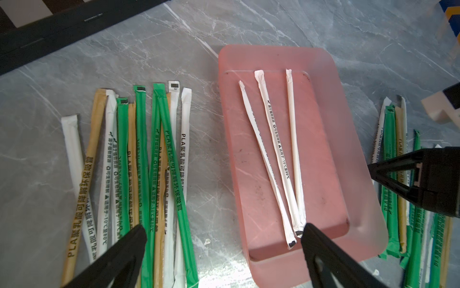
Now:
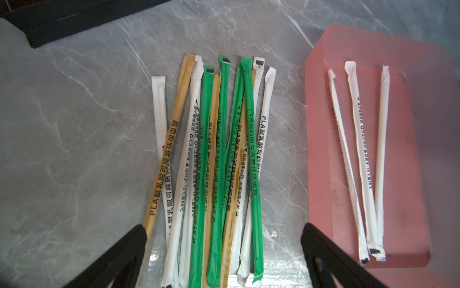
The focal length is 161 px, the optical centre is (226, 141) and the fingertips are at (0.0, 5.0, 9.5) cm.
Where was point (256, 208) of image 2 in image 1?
[183, 222]
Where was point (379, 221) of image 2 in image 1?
[300, 204]
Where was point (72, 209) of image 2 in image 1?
out of view
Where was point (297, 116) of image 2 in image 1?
[217, 127]
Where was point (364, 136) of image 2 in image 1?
[277, 133]
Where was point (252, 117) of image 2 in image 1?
[170, 137]
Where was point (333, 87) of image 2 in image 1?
[245, 95]
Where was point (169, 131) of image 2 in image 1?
[83, 168]
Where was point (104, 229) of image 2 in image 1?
[22, 284]
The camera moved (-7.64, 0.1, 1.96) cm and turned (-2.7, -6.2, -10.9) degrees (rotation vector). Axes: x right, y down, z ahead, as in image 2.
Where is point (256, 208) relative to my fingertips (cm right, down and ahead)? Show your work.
In image 1: (183, 222)
Lens distortion: small
Without the rotation = (183, 222) rotated by (2.7, 6.2, 10.9) degrees = (189, 203)
Shift in x = 189 - 256 = -67 px
Pixels from centre = 189 - 226 = -37 px
Depth = (focal length * move right - pixels from centre * move ahead) / shift = (161 * (-7.64) - (-37) * 1.96) / (-67) = (-1230.04 - (-72.52)) / (-67) = -1157.52 / (-67) = 17.3 cm
Right of the camera ≈ 3.3 cm
Down from the camera ≈ 6.7 cm
From the fingertips = (right, down, depth) - fingertips = (3.3, 6.7, 17.3) - (0.0, 5.0, 9.5) = (3.3, 1.7, 7.8) cm
Between the fingers? no
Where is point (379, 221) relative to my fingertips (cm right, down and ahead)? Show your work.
In image 1: (300, 204)
Lens distortion: small
Without the rotation = (300, 204) rotated by (2.7, 6.2, 10.9) degrees = (307, 213)
Shift in x = 307 - 379 = -72 px
Pixels from centre = 307 - 226 = 81 px
Depth = (focal length * move right - pixels from centre * move ahead) / shift = (161 * (-7.64) - 81 * 1.96) / (-72) = (-1230.04 - 158.76) / (-72) = -1388.8 / (-72) = 19.3 cm
Right of the camera ≈ 18.5 cm
Down from the camera ≈ 9.0 cm
From the fingertips = (right, down, depth) - fingertips = (18.5, 9.0, 19.3) - (0.0, 5.0, 9.5) = (18.5, 4.0, 9.8) cm
Between the fingers? no
